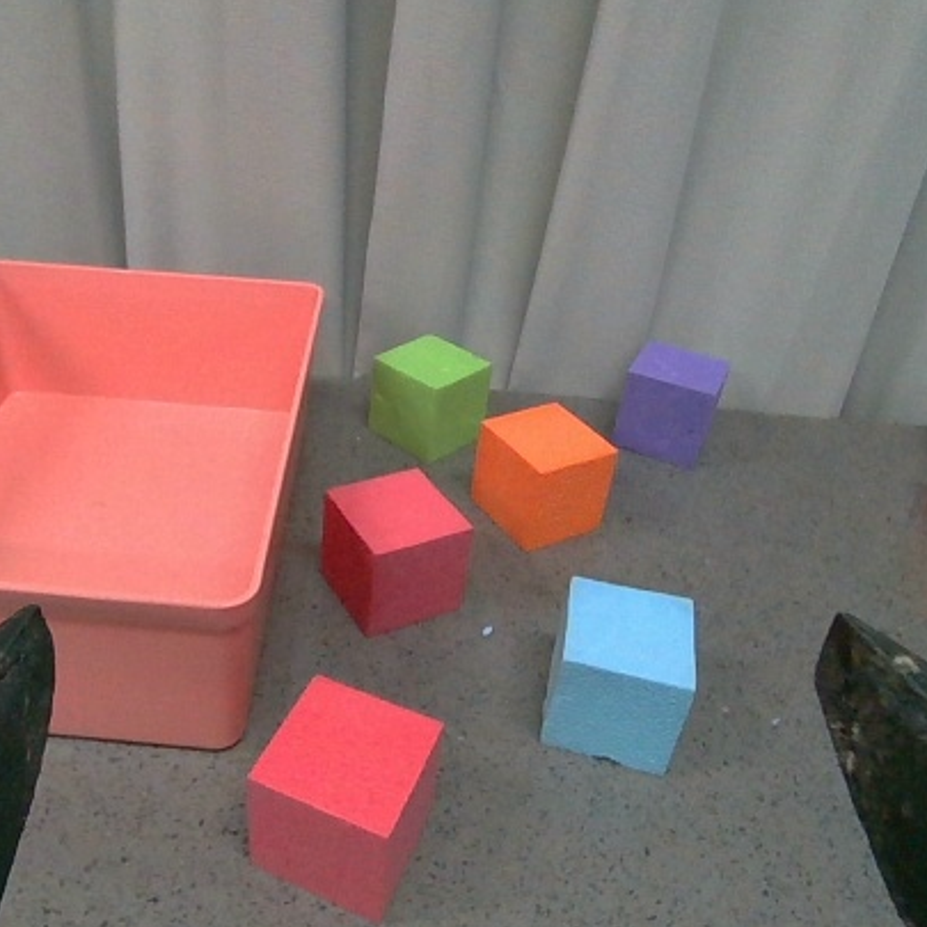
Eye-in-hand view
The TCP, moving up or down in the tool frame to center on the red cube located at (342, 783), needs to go 20 centimetres down.
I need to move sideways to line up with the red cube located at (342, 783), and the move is 1 centimetre to the left.
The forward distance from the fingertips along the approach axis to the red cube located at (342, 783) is 16 centimetres.
